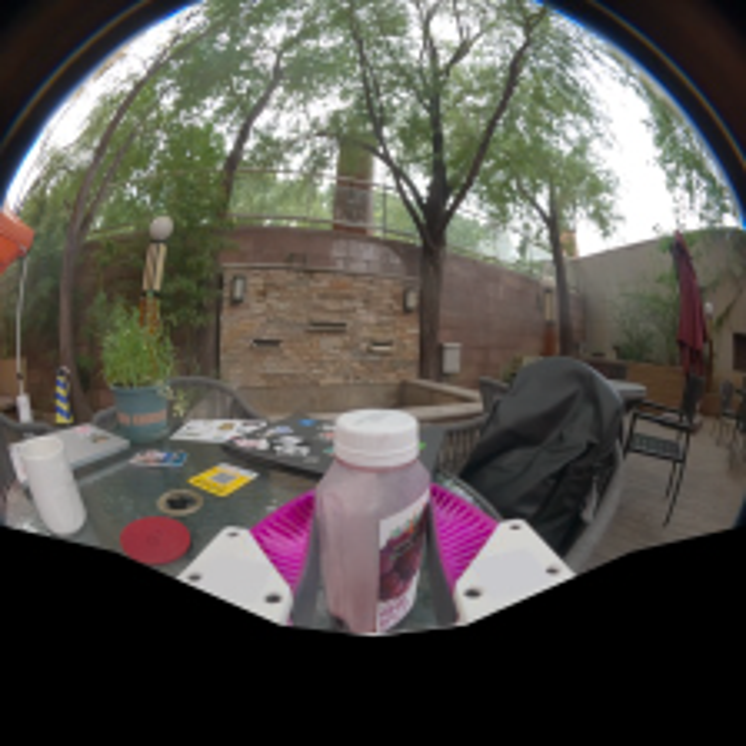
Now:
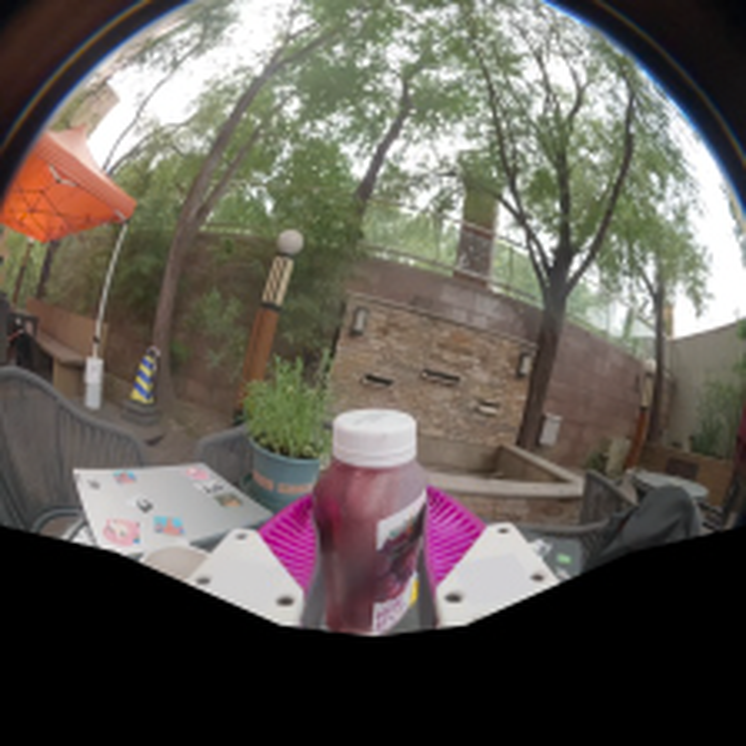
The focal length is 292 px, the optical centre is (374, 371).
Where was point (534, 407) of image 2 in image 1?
[429, 338]
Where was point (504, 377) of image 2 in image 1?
[391, 315]
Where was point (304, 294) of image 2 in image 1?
[180, 275]
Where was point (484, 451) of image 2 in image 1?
[387, 389]
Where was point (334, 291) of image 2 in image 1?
[207, 265]
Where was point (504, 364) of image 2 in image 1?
[389, 302]
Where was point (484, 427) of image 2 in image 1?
[382, 366]
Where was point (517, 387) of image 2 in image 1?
[407, 322]
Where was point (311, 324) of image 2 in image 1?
[191, 302]
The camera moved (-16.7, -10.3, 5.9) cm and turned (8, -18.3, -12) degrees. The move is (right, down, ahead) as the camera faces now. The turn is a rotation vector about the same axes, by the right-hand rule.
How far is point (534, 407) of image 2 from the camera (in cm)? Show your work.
Same point in image 1: (429, 338)
Lens distortion: too large to triangulate
Depth by eye: about 327.7 cm
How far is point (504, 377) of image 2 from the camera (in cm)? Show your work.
Same point in image 1: (391, 315)
Lens distortion: too large to triangulate
Depth by eye: about 328.0 cm
